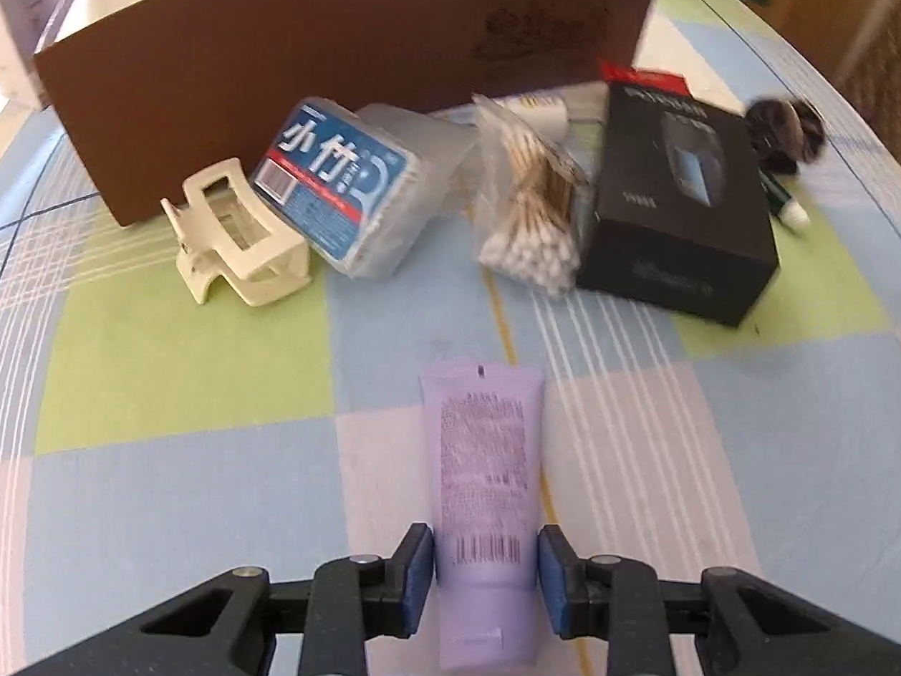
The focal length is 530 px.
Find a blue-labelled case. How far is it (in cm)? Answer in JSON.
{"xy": [349, 187], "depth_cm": 19.8}
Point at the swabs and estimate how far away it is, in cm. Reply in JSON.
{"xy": [535, 202], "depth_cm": 20.5}
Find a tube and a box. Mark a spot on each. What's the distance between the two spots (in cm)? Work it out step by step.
Tube: at (485, 481), depth ≈ 15.1 cm
Box: at (356, 30), depth ≈ 20.4 cm
Offset in the image plane ≈ 21.1 cm
Depth offset = 20.4 - 15.1 = 5.3 cm
Total distance = sqrt(offset in the image plane^2 + depth offset^2) = sqrt(21.1^2 + 5.3^2) = 21.8 cm
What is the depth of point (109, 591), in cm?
15.5
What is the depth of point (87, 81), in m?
0.149
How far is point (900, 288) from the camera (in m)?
0.255
